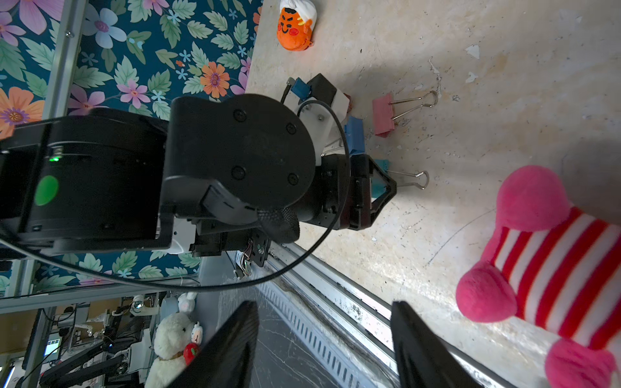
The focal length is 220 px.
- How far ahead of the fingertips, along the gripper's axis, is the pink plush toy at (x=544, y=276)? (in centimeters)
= 3.9
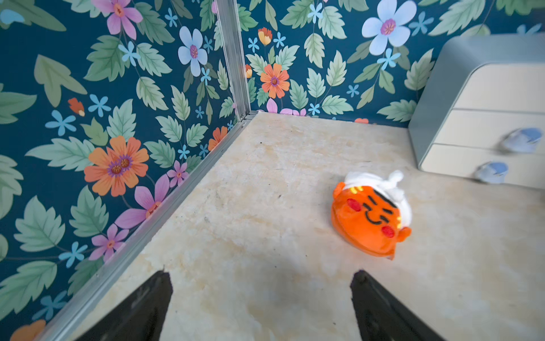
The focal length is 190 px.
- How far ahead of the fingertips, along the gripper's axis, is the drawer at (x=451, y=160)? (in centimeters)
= 21.9
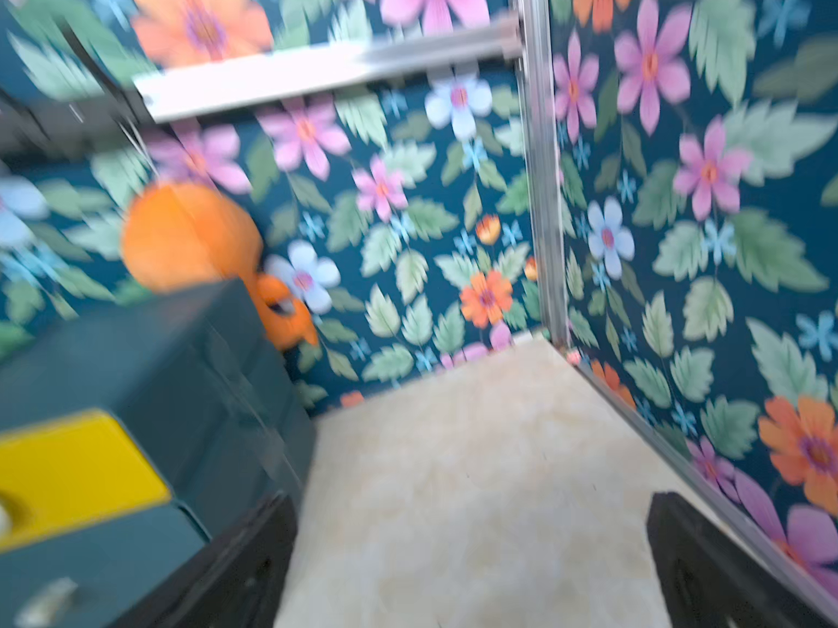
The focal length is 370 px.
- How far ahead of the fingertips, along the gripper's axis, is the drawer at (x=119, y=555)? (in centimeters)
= 8.7
